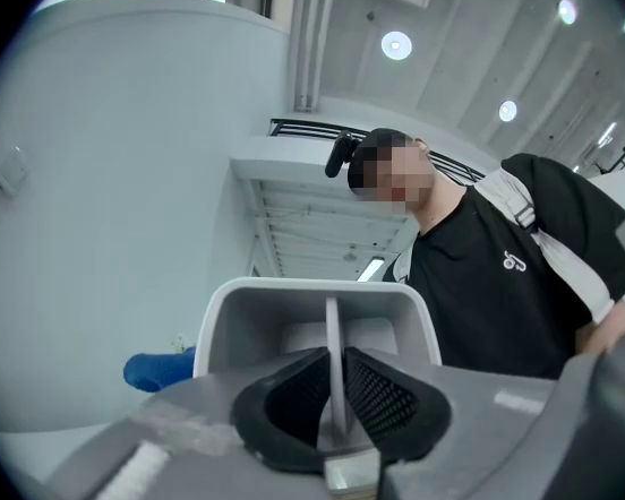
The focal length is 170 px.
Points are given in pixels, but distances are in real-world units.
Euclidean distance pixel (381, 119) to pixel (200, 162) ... 3.16 m
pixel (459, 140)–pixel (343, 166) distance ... 3.39 m
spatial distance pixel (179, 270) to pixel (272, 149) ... 1.16 m
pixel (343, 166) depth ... 1.31 m
